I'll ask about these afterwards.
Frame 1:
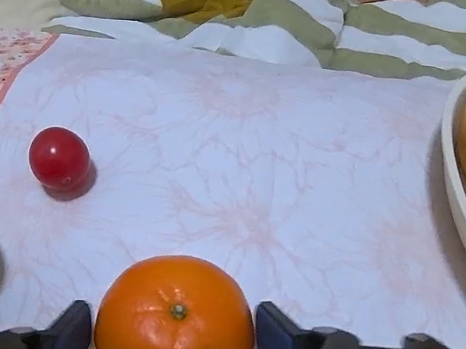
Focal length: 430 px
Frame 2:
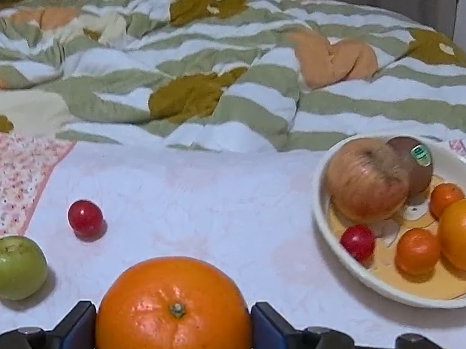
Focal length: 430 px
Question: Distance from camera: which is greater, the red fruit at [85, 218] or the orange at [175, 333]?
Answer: The red fruit is deeper.

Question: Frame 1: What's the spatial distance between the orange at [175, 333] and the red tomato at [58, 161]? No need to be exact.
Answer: About 4 inches, straight-line.

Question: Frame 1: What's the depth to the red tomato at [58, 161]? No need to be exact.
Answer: 8 inches.

